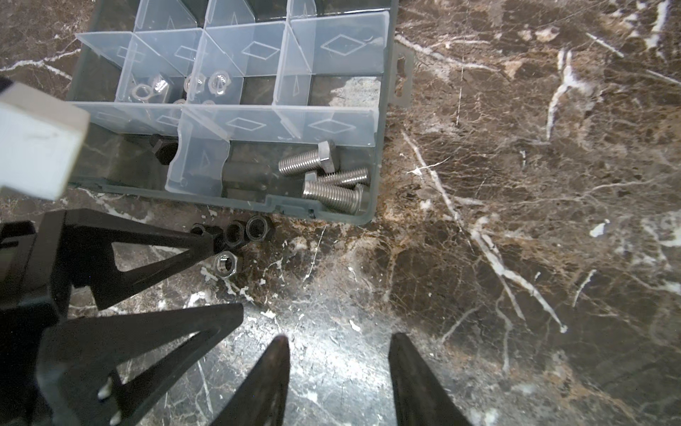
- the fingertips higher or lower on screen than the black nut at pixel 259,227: Lower.
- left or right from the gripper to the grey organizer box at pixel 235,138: Left.
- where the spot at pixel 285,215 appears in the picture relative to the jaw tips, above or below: Above.
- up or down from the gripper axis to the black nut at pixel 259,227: Down.
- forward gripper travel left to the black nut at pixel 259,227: 12.2 centimetres.
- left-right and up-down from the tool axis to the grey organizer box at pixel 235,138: Left 9.6 centimetres, then up 4.2 centimetres.
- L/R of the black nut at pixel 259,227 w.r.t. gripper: Left.
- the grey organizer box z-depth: 22.6 centimetres.
